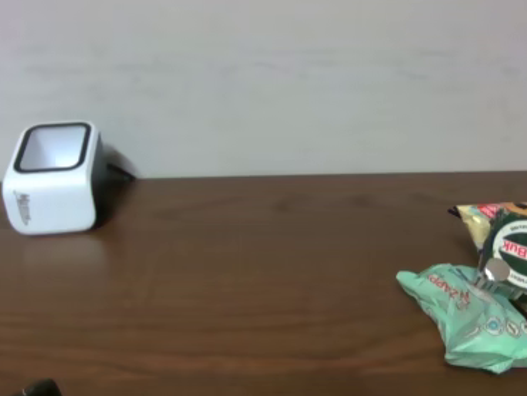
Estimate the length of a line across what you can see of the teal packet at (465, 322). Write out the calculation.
True size: about 5.5 cm
Edge pixels: (443, 340), (500, 296)
Size in the image = sqrt((500 - 443)^2 + (340 - 296)^2) = 72 px
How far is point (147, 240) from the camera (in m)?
0.48
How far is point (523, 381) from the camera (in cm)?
31.2
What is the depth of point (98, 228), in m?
0.51
